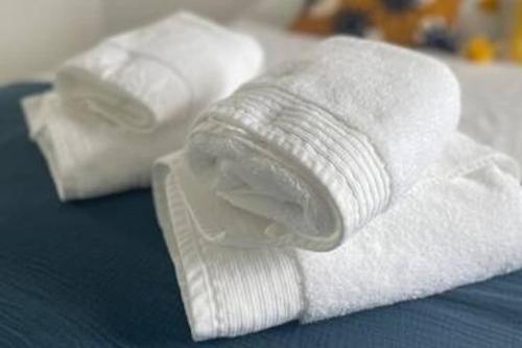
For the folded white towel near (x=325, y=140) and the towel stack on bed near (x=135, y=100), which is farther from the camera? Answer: towel stack on bed
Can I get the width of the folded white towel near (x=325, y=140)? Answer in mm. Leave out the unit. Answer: 153
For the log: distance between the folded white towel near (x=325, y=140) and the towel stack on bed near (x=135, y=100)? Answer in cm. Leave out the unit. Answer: 31.3
